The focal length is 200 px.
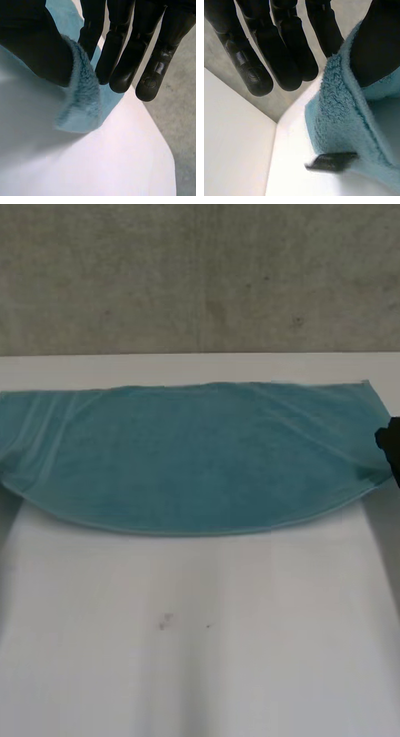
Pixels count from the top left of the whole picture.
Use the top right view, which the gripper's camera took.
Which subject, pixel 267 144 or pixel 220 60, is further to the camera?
pixel 220 60

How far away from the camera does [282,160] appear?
414 millimetres

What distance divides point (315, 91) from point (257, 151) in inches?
8.70

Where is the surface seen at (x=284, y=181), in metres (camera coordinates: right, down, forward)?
(-0.030, 0.146, 0.343)

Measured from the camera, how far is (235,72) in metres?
0.63

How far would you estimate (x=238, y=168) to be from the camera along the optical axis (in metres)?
0.39

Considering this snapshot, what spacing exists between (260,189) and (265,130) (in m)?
0.21

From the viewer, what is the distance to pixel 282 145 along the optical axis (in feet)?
1.55

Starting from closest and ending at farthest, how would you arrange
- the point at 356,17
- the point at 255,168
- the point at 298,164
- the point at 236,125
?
the point at 298,164 → the point at 255,168 → the point at 236,125 → the point at 356,17

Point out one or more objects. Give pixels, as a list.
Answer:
- towel (351, 131)
- small dark tag (331, 161)

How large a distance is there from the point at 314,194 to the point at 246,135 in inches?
11.21

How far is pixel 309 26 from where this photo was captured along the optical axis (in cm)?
58.8

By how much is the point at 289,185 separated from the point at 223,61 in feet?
1.47

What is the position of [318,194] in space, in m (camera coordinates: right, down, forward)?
(0.021, 0.120, 0.243)

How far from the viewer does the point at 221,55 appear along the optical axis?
60.8 centimetres

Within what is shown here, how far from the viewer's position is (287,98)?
2.167 feet

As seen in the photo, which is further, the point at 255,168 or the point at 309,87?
the point at 309,87

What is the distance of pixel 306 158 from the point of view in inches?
13.12
